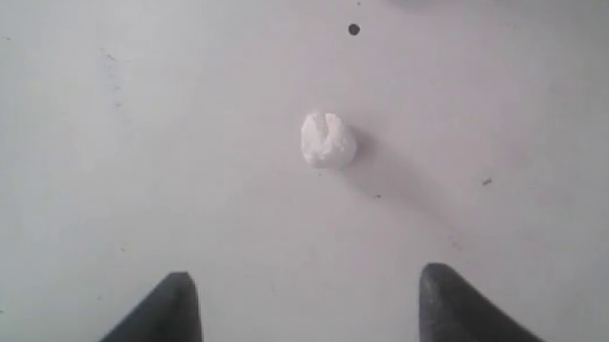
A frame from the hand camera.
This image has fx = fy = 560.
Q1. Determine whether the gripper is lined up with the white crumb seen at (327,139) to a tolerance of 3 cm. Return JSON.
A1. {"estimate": true}

